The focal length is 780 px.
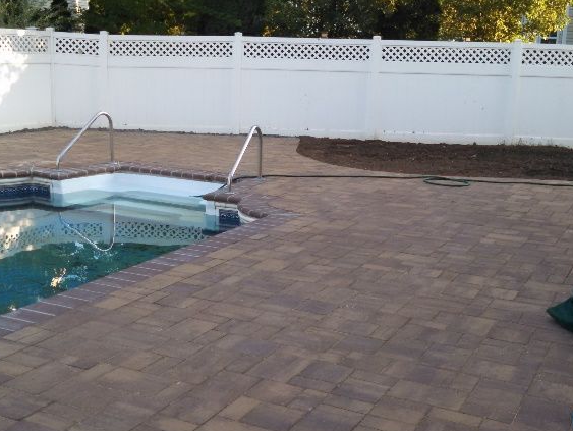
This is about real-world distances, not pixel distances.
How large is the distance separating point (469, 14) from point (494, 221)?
8.58m

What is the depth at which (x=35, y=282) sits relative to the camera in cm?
606

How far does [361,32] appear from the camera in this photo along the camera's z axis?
1494 cm

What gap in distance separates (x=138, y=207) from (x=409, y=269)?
14.1ft

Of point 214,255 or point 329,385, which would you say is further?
point 214,255

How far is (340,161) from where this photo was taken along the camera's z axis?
10.6 meters

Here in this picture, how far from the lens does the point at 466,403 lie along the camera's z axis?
3442 millimetres

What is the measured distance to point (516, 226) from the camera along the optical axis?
277 inches

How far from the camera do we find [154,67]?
12993mm

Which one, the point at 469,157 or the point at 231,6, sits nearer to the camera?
the point at 469,157

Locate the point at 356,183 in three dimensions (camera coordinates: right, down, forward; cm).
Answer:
(80, -36, 895)

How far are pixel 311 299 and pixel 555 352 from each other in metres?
1.45

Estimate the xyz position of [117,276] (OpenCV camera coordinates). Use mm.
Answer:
(-1140, 412, 5206)

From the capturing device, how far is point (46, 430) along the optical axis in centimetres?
307

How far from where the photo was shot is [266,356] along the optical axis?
12.8 ft

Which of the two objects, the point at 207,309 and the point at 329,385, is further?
the point at 207,309

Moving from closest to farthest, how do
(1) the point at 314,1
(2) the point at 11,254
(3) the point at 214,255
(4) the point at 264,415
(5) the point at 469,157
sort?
(4) the point at 264,415
(3) the point at 214,255
(2) the point at 11,254
(5) the point at 469,157
(1) the point at 314,1

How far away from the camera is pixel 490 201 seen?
26.9ft

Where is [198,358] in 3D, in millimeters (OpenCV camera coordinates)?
(-436, 710, 3844)

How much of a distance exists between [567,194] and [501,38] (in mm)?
7328

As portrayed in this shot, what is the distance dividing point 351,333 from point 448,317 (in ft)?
2.20

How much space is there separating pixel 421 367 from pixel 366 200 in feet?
14.0

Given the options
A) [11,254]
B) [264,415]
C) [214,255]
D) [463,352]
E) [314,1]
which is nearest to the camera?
[264,415]
